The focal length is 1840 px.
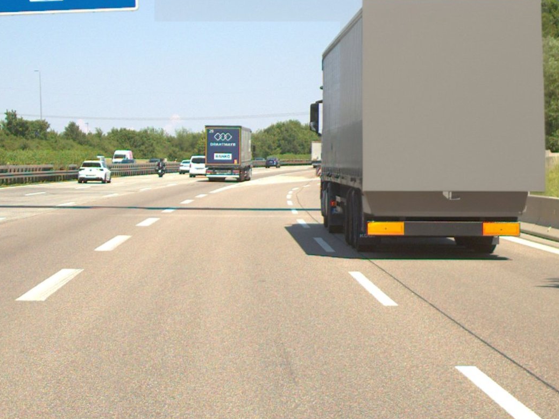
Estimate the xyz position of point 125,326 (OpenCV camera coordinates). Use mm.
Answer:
(-1428, 1082, 17123)

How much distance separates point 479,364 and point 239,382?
2.16 metres

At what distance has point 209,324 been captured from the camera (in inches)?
689

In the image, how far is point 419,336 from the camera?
53.6ft

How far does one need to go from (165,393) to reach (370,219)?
2028 cm

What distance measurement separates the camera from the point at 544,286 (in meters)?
22.9

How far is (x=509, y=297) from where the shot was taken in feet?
68.5

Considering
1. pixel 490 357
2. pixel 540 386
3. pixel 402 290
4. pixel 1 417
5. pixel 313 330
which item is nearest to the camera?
pixel 1 417

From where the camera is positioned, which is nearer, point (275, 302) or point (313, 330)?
point (313, 330)

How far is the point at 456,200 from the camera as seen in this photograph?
31.4 meters

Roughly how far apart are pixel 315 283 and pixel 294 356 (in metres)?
8.77

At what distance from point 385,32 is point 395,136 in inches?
61.2

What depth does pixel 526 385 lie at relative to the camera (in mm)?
12841

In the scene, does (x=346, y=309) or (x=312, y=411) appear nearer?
(x=312, y=411)

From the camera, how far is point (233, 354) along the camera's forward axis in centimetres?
1469

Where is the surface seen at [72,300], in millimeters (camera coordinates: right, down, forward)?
(-2266, 989, 20168)

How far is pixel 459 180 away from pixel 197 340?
12.6 metres

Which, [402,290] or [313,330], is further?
[402,290]

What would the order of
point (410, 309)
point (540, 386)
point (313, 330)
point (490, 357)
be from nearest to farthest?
point (540, 386), point (490, 357), point (313, 330), point (410, 309)

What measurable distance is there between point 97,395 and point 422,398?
2.12m

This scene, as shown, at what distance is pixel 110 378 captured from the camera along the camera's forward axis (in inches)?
511

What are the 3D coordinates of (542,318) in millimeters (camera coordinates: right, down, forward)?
(2598, 1065, 18323)

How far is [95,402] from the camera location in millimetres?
11718
